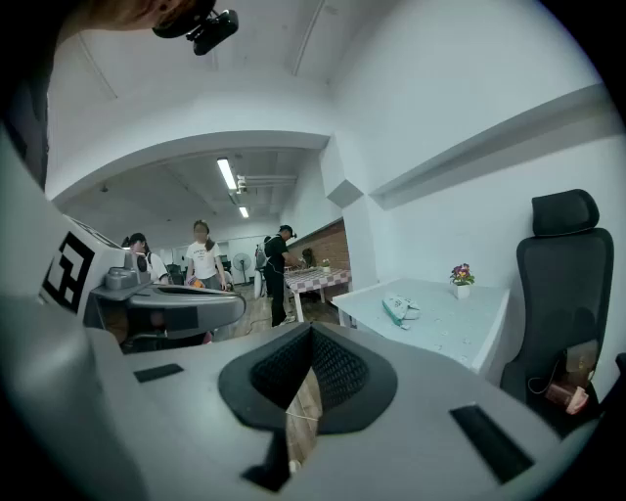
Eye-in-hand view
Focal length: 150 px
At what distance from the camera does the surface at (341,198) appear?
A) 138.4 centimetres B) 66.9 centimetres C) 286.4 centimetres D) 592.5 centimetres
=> A)
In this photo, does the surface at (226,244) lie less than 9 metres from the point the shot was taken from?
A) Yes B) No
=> A)
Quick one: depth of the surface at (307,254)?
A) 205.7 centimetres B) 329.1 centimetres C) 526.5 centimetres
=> B)
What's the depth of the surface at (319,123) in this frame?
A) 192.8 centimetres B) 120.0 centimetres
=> B)
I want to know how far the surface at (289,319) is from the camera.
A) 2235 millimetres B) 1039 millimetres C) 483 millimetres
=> A)
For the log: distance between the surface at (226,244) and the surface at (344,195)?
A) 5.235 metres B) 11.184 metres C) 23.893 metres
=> A)
